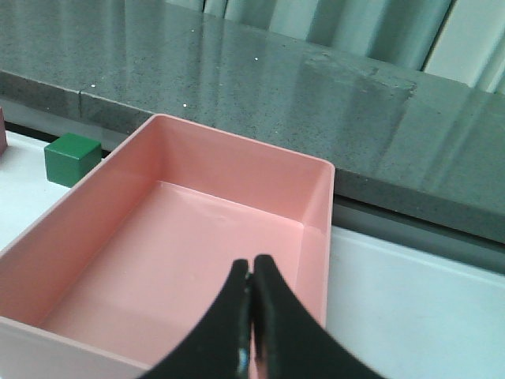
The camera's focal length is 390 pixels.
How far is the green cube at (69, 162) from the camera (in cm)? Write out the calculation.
True span ~ 6.5 cm
Edges: (62, 184), (78, 136)
Apparent span = sqrt((78 - 62)**2 + (184 - 136)**2) = 51 px
Depth = focal length * true span / apparent span = 390 * 6.5 / 51 = 49.7 cm
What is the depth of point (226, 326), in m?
0.078
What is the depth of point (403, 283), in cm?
48.7
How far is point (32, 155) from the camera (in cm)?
54.5
